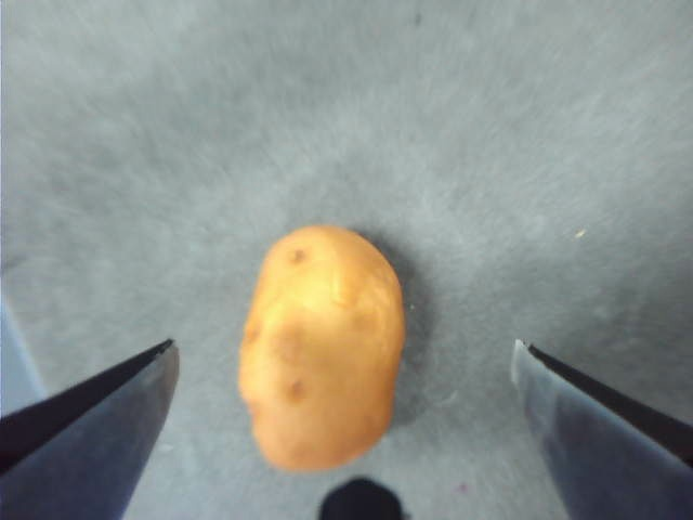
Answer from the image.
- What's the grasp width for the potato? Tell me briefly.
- Just about 6.1 centimeters.
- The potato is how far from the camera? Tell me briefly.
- Around 17.3 centimeters.
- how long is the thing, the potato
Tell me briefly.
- Approximately 9.3 centimeters.
